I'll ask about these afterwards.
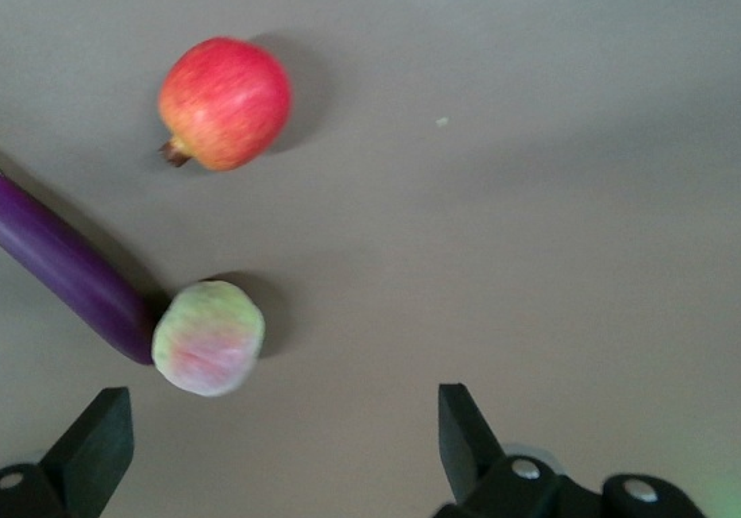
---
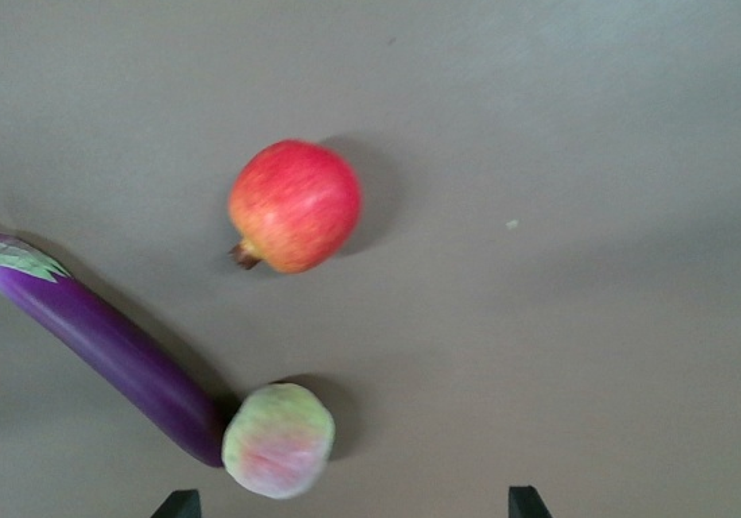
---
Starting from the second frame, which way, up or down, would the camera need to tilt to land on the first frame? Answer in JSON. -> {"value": "down"}
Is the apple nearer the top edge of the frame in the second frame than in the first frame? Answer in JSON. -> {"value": "no"}
